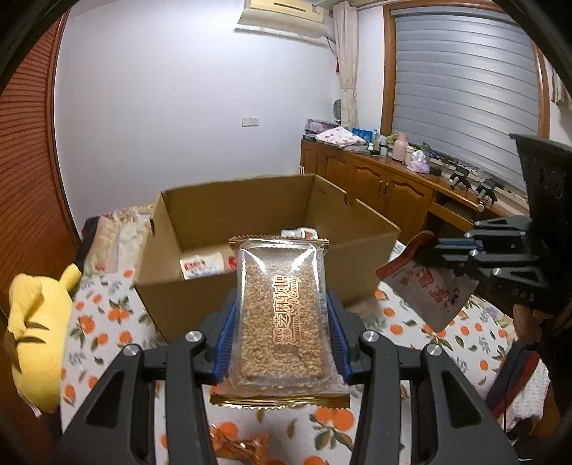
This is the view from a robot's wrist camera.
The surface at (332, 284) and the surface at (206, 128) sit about 1.9 meters from each other.
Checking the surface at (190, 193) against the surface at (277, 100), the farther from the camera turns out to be the surface at (277, 100).
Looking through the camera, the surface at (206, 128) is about 1.7 meters away.
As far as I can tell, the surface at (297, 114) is 2.0 meters from the camera.
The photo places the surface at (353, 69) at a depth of 1.6 meters.
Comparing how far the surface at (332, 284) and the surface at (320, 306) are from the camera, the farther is the surface at (332, 284).
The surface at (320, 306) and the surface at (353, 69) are 2.3 meters apart.
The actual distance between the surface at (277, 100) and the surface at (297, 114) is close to 0.3 meters.
